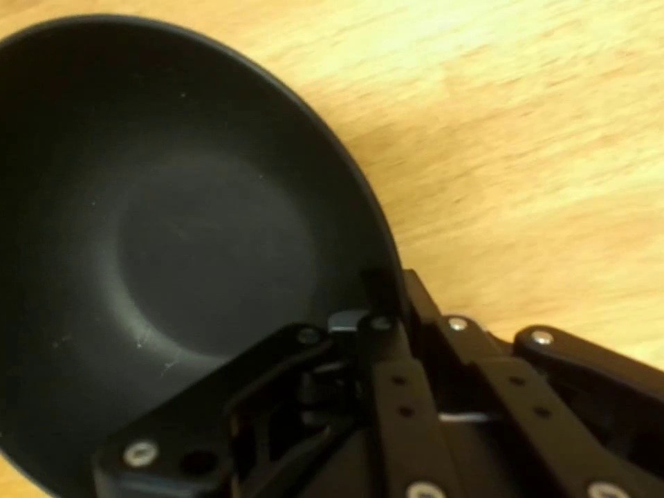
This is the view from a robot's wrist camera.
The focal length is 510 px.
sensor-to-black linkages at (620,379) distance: 10.9 centimetres
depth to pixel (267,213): 21.3 centimetres
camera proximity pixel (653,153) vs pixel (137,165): Pixel (137,165)
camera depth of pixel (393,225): 25.1 centimetres
